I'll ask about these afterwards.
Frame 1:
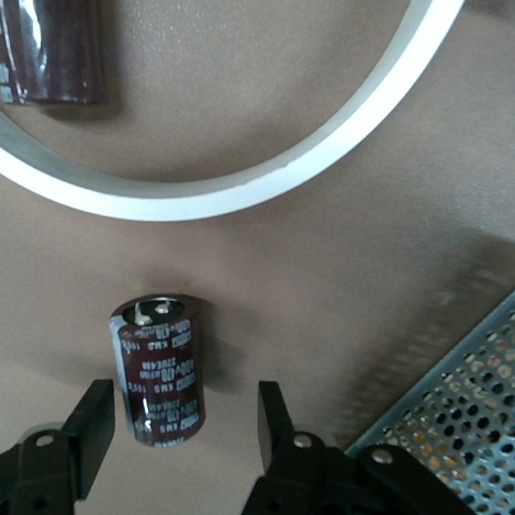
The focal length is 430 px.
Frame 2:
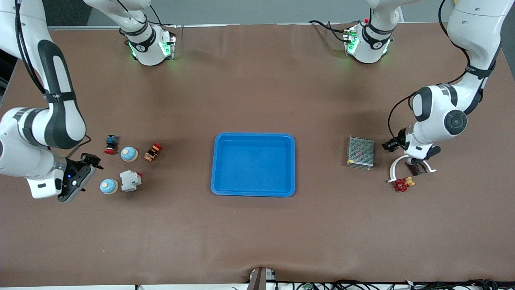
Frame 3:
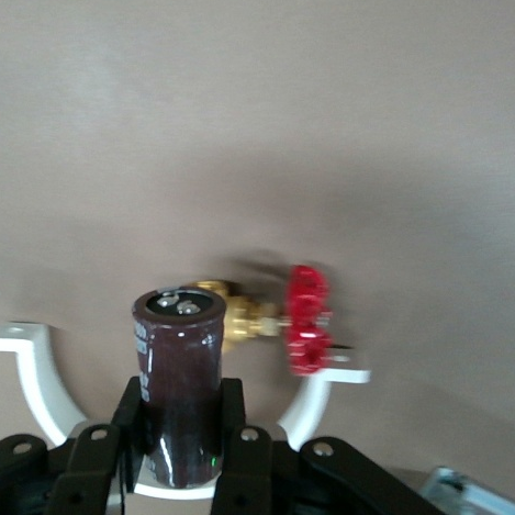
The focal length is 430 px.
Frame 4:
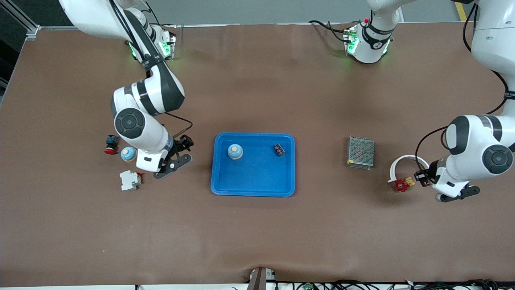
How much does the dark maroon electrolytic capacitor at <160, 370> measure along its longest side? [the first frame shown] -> 5.2 cm.
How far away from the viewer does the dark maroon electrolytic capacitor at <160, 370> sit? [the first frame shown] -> 13.7 cm.
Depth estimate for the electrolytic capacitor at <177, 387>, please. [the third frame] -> 13.3 cm.
